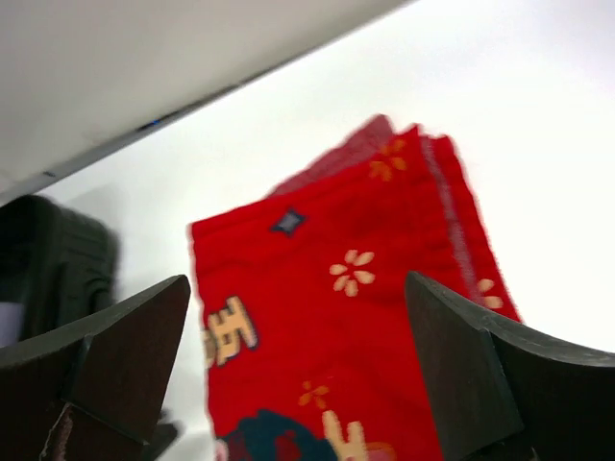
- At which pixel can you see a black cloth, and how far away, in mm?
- I can't find the black cloth in this picture.
